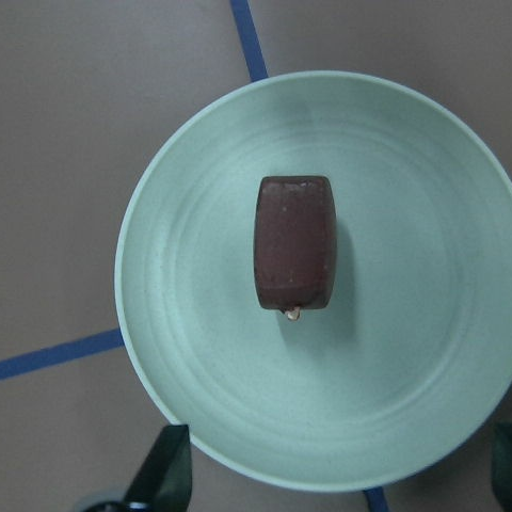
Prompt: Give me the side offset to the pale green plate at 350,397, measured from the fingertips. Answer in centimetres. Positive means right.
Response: +1.3

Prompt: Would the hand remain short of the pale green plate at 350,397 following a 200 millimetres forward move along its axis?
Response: no

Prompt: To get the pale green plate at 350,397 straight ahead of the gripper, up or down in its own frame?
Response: down

